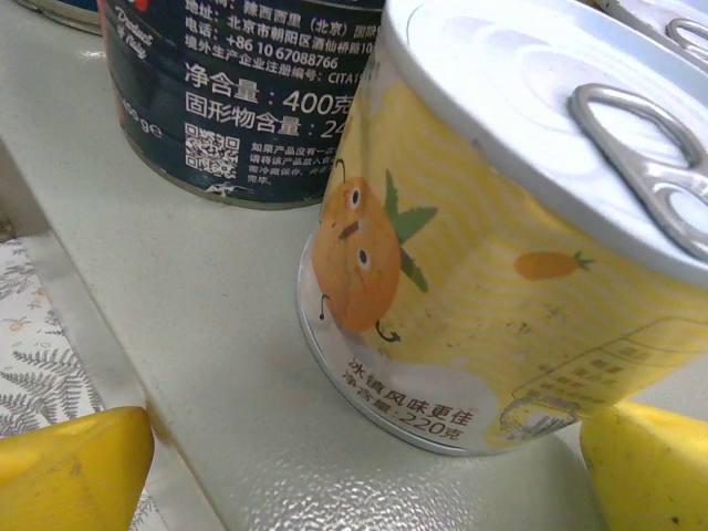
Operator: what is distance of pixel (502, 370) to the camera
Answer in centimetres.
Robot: 6.6 centimetres
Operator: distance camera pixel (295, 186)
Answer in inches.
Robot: 4.2 inches
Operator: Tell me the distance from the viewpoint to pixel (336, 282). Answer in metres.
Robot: 0.076 metres
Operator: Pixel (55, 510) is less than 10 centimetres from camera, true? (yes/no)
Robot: yes
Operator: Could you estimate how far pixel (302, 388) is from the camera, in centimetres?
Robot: 8.6 centimetres
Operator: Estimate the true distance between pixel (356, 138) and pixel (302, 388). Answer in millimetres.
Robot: 50 millimetres
